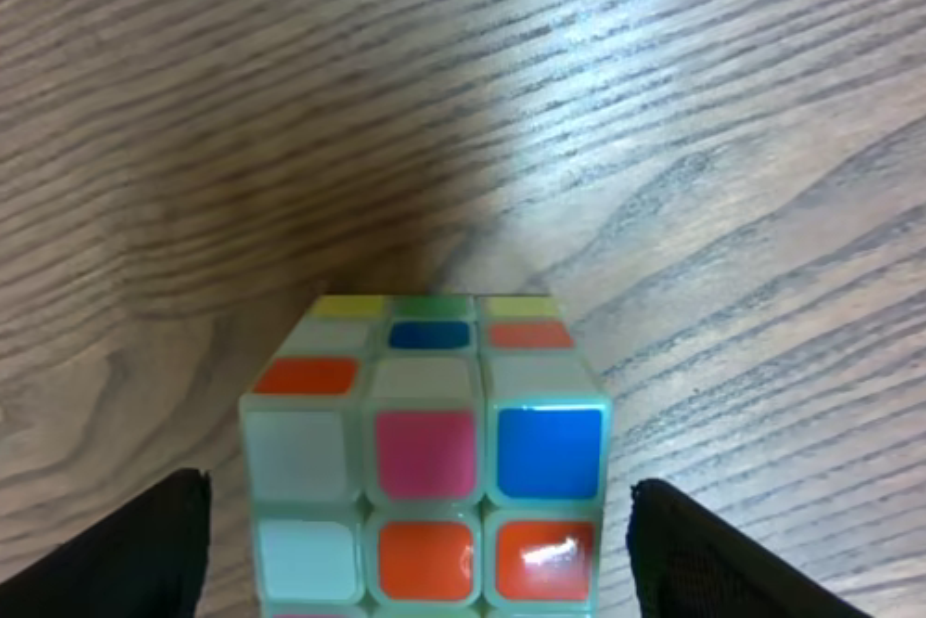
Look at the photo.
Query: How much approach distance remains between the fingertips and the colour cube at (427, 403) in centimeters? Digits only.
Result: 0.6
Query: wrist camera: gripper needs up or down to point at the colour cube at (427, 403)?
Result: up
